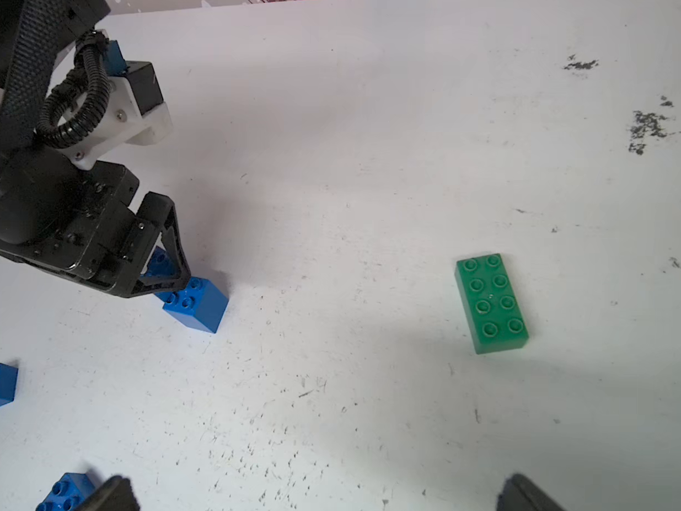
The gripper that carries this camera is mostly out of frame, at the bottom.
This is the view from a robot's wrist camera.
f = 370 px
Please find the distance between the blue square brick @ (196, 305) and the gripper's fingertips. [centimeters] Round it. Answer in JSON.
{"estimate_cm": 23}
